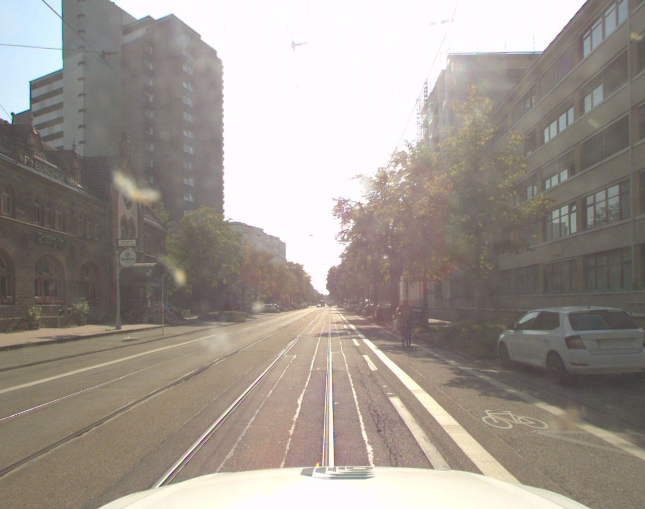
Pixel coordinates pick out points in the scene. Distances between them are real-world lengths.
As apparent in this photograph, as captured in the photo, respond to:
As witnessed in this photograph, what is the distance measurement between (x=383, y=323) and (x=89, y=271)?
66.5ft

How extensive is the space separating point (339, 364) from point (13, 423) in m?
6.82

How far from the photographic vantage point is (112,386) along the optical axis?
8.33m

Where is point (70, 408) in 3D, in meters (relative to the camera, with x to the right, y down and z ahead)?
(-3.77, 2.28, 6.48)

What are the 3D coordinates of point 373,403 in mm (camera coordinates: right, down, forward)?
(759, 2208, 6379)

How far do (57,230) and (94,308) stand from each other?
560 cm

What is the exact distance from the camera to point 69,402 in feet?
22.2

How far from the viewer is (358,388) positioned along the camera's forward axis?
7.63 metres

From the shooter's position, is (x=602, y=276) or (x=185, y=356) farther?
(x=602, y=276)

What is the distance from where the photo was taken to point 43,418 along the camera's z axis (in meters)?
5.93

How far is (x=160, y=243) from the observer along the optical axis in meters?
40.1

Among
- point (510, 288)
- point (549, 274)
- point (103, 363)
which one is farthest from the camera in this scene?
point (510, 288)

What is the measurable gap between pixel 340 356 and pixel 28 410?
766cm

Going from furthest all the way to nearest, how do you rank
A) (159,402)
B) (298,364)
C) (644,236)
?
(644,236) → (298,364) → (159,402)

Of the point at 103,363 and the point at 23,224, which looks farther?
the point at 23,224

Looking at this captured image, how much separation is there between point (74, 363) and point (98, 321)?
17796 mm

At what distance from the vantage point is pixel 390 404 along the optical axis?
6.39 meters

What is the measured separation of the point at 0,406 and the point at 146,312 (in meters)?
24.8

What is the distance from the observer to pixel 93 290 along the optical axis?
29026mm

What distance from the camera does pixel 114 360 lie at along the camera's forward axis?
12297 mm

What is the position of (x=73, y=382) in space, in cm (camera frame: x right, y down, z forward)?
(-504, 257, 882)

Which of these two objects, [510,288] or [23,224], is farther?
[510,288]

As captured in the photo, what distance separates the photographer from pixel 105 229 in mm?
30335
